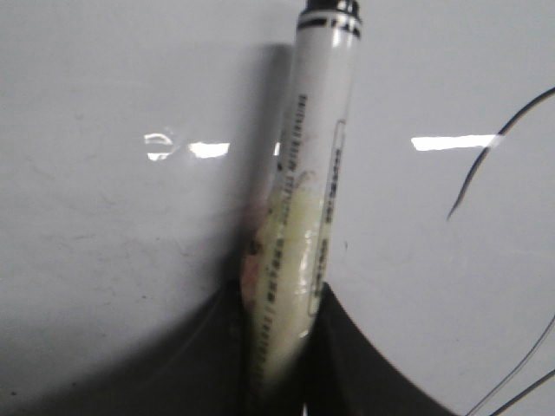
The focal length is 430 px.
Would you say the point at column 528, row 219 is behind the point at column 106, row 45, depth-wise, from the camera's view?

Yes

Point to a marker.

column 313, row 174

